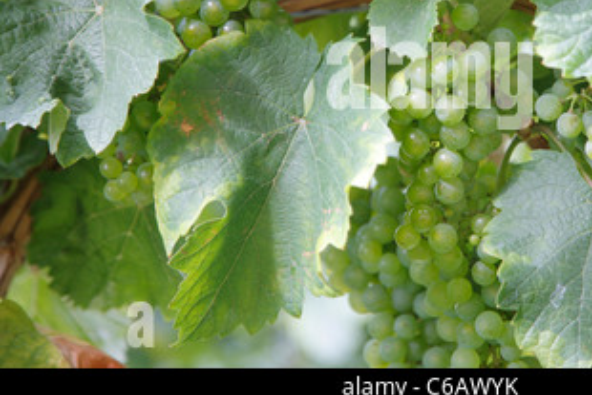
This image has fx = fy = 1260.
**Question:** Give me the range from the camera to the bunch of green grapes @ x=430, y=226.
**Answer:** Around 549 mm.

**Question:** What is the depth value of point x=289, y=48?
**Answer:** Around 552 mm.

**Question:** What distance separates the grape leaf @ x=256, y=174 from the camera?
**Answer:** Around 539 mm.

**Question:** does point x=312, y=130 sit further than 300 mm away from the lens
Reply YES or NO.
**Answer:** YES.

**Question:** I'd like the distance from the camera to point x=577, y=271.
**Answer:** Around 530 mm.

